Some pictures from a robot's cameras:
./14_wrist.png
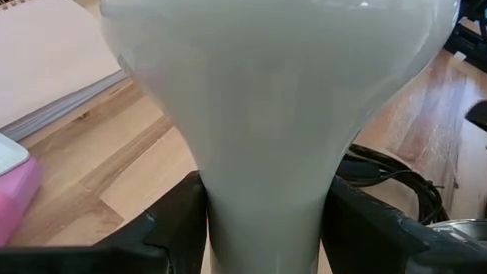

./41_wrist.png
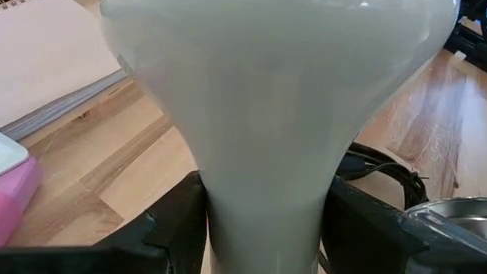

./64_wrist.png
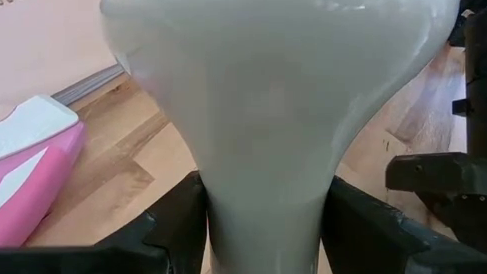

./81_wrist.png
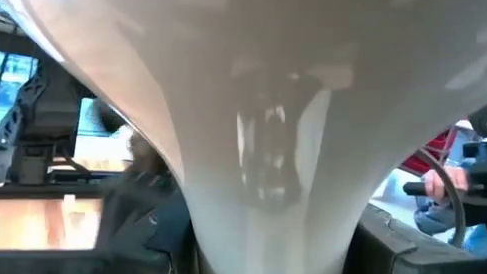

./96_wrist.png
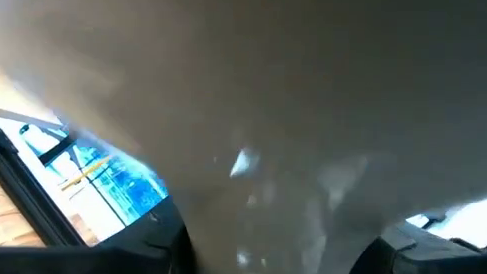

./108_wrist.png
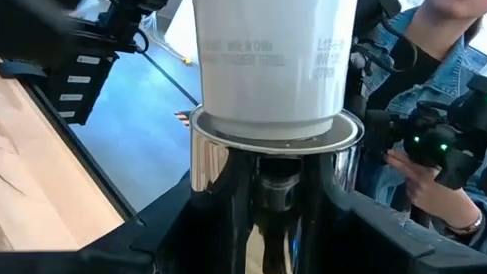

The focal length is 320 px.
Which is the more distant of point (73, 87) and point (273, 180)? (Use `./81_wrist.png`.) Point (73, 87)
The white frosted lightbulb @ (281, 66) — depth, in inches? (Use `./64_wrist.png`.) About 2.6 in
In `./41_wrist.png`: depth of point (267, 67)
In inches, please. About 2.6 in
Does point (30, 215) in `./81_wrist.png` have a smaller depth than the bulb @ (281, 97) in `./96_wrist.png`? No
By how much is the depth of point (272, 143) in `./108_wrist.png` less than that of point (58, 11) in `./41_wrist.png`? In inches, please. 8.5 in
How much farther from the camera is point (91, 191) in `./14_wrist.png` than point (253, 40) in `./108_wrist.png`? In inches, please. 5.8 in
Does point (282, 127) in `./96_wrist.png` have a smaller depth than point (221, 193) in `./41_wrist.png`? Yes
